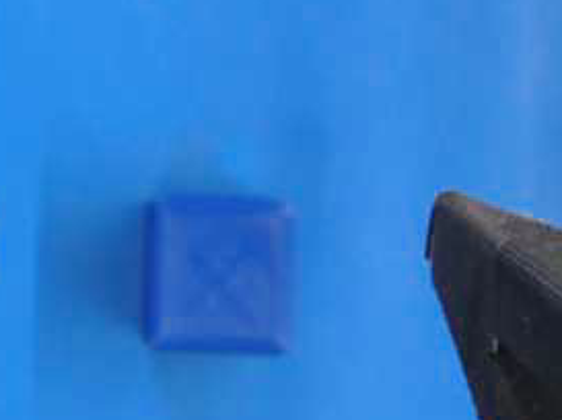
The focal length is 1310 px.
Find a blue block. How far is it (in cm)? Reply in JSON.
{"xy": [217, 272], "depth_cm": 32.7}
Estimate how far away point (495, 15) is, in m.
0.374
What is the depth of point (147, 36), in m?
0.367
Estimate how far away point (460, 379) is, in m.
0.370
